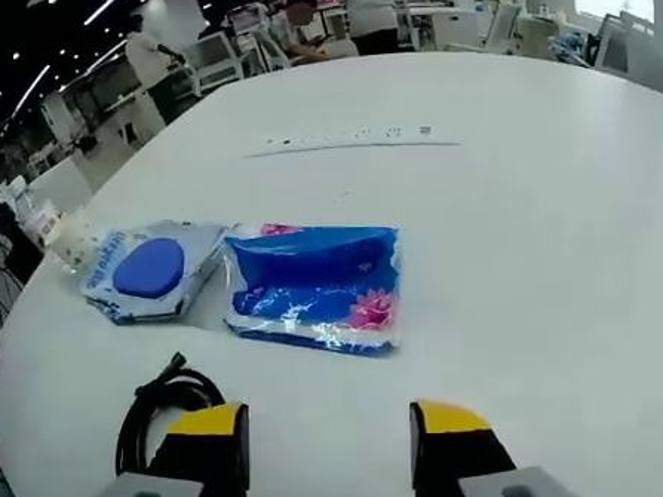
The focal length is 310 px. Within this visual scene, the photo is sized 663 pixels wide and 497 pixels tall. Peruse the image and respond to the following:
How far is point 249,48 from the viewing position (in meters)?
2.673

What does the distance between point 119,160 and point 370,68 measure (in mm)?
4012

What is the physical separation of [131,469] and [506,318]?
0.271 m

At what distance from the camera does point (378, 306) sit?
0.200m

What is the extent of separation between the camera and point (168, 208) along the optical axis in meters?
0.389

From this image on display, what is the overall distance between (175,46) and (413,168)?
11.406 ft

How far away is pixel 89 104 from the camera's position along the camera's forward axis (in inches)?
144.01

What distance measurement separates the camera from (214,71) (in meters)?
2.374

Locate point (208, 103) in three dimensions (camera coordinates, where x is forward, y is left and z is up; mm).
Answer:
(813, 360, 438)

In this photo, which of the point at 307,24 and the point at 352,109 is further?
the point at 307,24

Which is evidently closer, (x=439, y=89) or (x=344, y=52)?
(x=439, y=89)

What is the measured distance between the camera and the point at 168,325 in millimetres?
240

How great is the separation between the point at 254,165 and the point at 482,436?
15.80 inches

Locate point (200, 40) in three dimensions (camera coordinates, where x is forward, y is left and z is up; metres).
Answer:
(2.160, 1.126, 1.862)

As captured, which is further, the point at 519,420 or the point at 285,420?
the point at 285,420

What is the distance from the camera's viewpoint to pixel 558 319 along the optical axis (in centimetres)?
16.6

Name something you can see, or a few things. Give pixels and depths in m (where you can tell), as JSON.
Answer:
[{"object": "wipes pack", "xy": [152, 269], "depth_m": 0.282}, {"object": "cable coil", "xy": [166, 405]}, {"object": "thin white strip", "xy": [352, 143], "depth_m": 0.385}, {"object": "tissue pack", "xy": [319, 285], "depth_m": 0.218}]

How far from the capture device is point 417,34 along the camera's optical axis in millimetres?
2200
